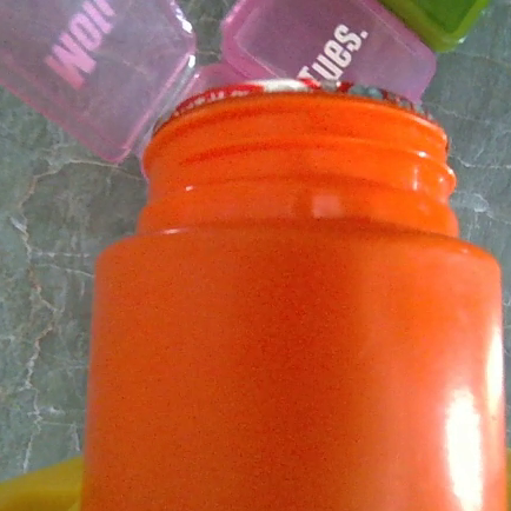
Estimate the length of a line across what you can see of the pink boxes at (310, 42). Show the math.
True size ≈ 4.4 cm
Endpoints: (222, 33), (436, 56)
Size in pixels = √((436 − 222)² + (56 − 33)²) = 215 px
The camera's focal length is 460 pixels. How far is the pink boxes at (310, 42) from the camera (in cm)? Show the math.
Depth = focal length × true size / size in pixels = 460 × 4.4 / 215 = 9.4 cm
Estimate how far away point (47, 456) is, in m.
0.110
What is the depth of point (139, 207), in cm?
10.8
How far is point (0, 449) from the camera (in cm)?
10.8
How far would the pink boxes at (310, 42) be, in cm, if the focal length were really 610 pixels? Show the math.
Depth = focal length × true size / size in pixels = 610 × 4.4 / 215 = 12.5 cm
